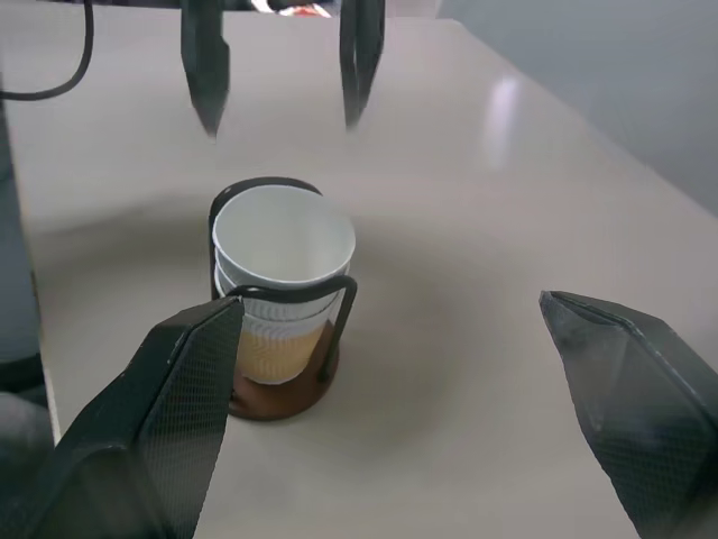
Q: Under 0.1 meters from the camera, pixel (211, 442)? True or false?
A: True
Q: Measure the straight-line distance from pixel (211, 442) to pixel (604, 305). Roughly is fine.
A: 0.08 meters
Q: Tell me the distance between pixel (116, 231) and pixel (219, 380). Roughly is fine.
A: 0.33 meters
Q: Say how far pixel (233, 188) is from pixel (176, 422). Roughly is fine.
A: 0.21 meters
